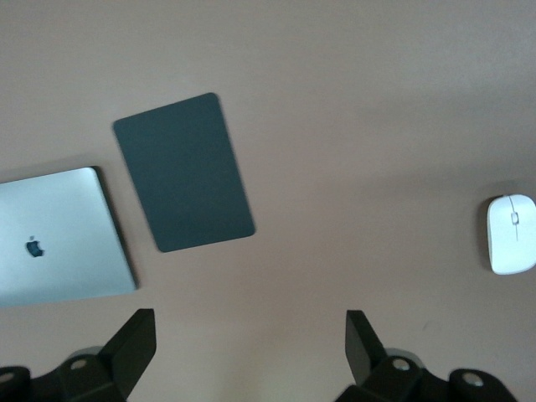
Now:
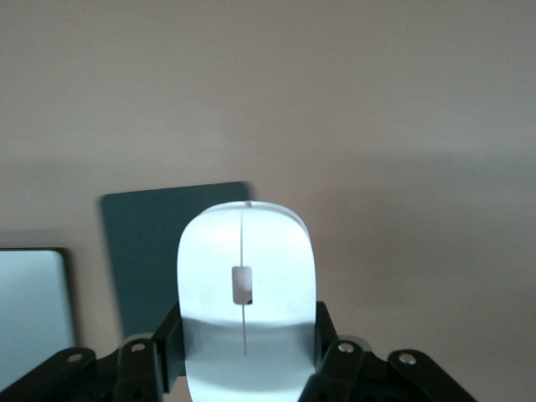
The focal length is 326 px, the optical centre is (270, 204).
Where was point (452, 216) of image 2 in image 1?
[370, 92]
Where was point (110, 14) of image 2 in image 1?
out of view
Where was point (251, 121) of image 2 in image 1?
[209, 44]
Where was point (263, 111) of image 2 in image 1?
[216, 34]
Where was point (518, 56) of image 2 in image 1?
out of view
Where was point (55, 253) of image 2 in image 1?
[91, 168]
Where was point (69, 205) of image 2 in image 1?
[93, 133]
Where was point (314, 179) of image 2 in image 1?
[262, 81]
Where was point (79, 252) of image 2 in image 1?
[107, 166]
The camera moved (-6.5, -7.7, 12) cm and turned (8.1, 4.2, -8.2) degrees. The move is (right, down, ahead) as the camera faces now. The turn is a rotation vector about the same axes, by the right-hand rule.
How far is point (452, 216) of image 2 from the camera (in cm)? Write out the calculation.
In image 1: (370, 92)
Lens distortion: small
Corrected for the turn = (370, 92) rotated by (-8.1, -4.2, 8.2) degrees = (352, 156)
Parallax in x = 352 − 452 = -100 px
Pixels from centre = 352 − 270 = 82 px
Depth = (focal length × move right − pixels from centre × move ahead) ÷ parallax = (326 × (-6.5) − 82 × 12) ÷ (-100) = (-2119 − 984) ÷ (-100) = -3103 ÷ (-100) = 31.0 cm
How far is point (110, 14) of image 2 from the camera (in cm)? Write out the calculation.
In image 1: out of view, so can't triangulate
Estimated depth ≈ 30.8 cm
